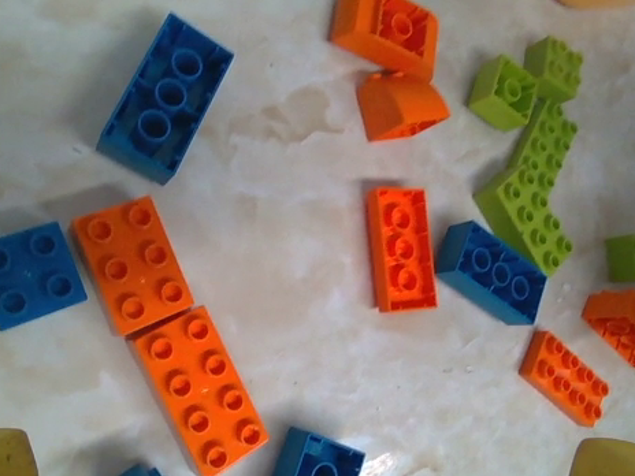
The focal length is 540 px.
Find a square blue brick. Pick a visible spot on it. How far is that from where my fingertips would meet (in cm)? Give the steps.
Where the fingertips would meet: pixel (303, 460), depth ≈ 9.4 cm
Square blue brick: pixel (25, 274), depth ≈ 19.0 cm
Forward = object depth − fingertip depth = 19.0 − 9.4 = 9.6 cm
Right of the fingertips ≈ -9.8 cm
Down from the fingertips ≈ -3.1 cm
Straight-line distance = √(forward² + right² + down²) = √(9.6² + (-9.8)² + (-3.1)²) = 14.1 cm
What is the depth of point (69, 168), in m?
0.219
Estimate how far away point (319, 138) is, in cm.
27.7
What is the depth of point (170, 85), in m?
0.222
